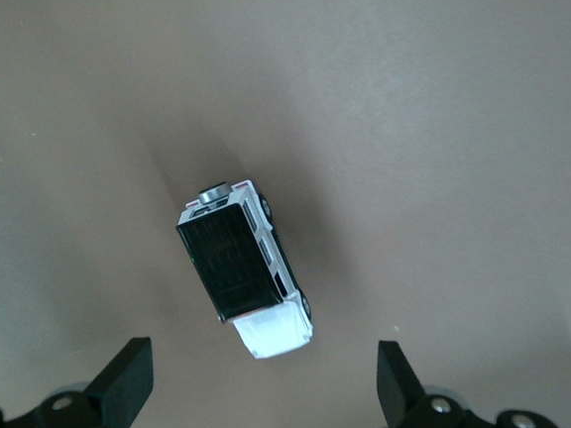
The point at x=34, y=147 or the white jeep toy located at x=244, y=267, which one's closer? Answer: Should be the white jeep toy located at x=244, y=267.
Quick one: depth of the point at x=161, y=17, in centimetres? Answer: Depth: 25cm.
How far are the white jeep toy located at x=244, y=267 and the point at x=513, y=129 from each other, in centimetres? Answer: About 20cm, straight-line.
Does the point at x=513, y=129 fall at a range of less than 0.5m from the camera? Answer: Yes.
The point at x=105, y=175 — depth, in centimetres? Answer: 28cm, roughly.
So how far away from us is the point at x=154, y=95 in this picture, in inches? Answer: Estimated at 10in.
